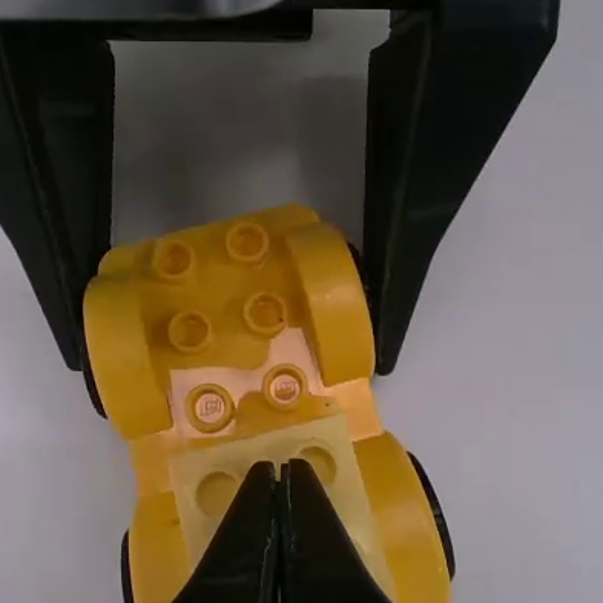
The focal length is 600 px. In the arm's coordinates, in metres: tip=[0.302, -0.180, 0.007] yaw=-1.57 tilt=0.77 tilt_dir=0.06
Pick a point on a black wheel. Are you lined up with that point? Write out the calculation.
Black wheel: pixel (427, 487)
Spot straight below the gripper: (289, 487)
Error right in the image: about 0.027 m
Error up in the image: about 0.000 m
Image right, in the arm's axes = (cos(yaw), sin(yaw)) = (cos(-1.57), sin(-1.57)) = (0.001, -1.000)
Image up, in the arm's axes = (-sin(yaw), cos(yaw)) = (1.000, 0.001)
Move = error right * image right + error up * image up = 0.027 * (0.001, -1.000) + 0.000 * (1.000, 0.001) = (0.000, -0.027) m
New position = tip + move = (0.302, -0.180) + (0.000, -0.027) = (0.302, -0.207) m
Length of the move = sqrt(0.000^2 + (-0.027)^2) = 0.027 m
Lined up (within 0.02 m)? 0.027 >= 0.02, so no
